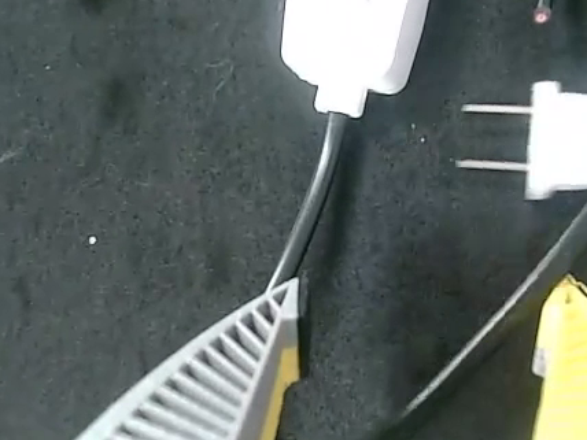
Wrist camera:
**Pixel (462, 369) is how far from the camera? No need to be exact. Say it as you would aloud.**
Fourteen centimetres

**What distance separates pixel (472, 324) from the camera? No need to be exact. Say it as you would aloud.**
Fourteen centimetres

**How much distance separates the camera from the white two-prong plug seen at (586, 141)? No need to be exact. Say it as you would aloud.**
Twelve centimetres

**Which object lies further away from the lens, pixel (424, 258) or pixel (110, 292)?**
Pixel (110, 292)

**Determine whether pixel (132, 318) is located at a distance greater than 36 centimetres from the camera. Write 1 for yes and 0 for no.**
0

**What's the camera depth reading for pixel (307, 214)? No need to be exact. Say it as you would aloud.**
Sixteen centimetres

